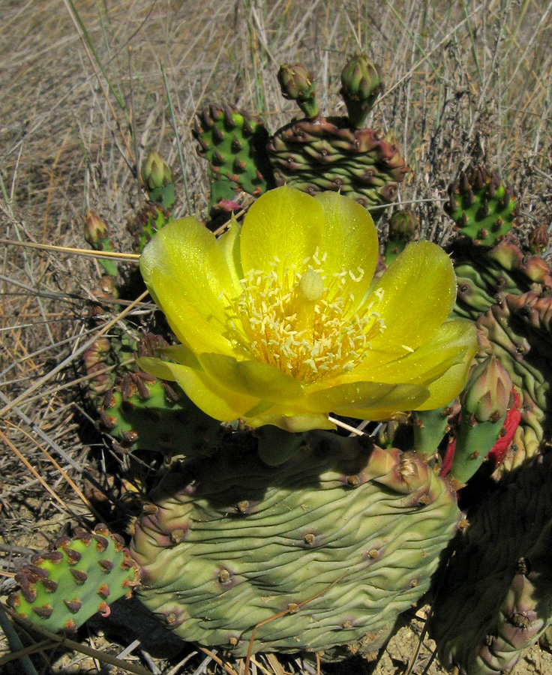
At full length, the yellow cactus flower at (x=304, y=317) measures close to 7.8 cm.
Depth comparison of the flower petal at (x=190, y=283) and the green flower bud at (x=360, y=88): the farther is the green flower bud.
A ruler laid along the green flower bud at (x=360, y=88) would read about 2.1 cm.
